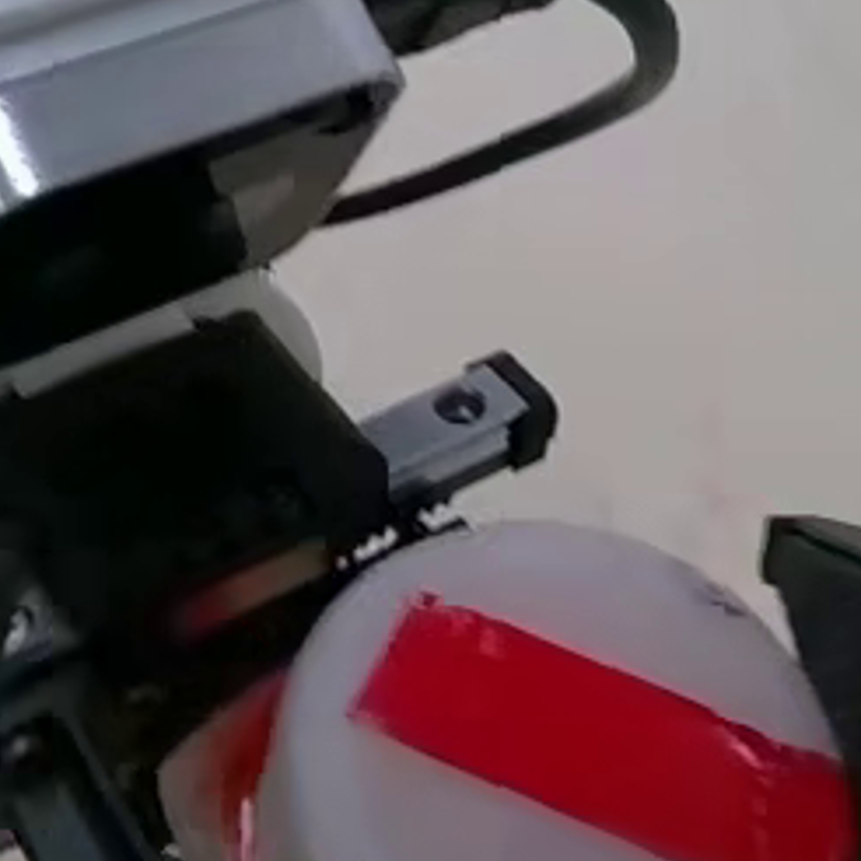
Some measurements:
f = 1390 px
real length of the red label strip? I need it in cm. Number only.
3.3
